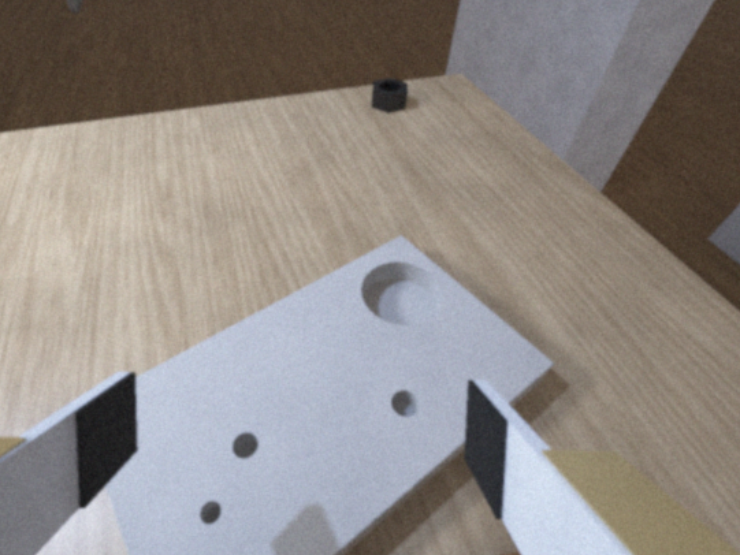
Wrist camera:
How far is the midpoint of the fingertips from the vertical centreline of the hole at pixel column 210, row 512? 1.5 inches.
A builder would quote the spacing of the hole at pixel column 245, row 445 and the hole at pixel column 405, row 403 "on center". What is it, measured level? 2.7 inches.
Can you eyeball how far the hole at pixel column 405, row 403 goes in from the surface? 0.4 inches.
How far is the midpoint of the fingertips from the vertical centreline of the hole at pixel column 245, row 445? 1.2 inches.
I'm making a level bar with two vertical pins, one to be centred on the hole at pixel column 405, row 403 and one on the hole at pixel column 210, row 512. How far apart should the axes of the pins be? 3.4 inches.
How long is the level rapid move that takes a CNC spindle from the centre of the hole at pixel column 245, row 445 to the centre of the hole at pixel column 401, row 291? 4.3 inches.
